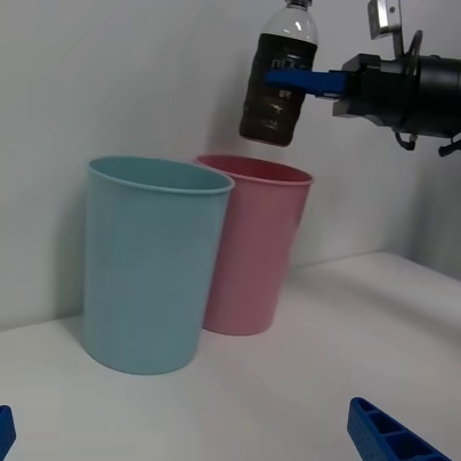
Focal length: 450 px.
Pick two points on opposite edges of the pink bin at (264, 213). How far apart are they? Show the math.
Physical span ≈ 24.5 cm
Opposite edges: (255, 159), (255, 333)
Apparent span = 333 - 159 = 174 px
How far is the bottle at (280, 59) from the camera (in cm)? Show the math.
Physical span ≈ 6.3 cm
Opposite edges: (256, 53), (311, 67)
Apparent span = √((311 - 256)² + (67 - 53)²) = 57 px
Depth = focal length · physical span / apparent span = 450 · 6.3 / 57 = 49.7 cm
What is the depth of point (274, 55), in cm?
49.0
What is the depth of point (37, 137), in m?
0.492
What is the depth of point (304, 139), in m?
0.739
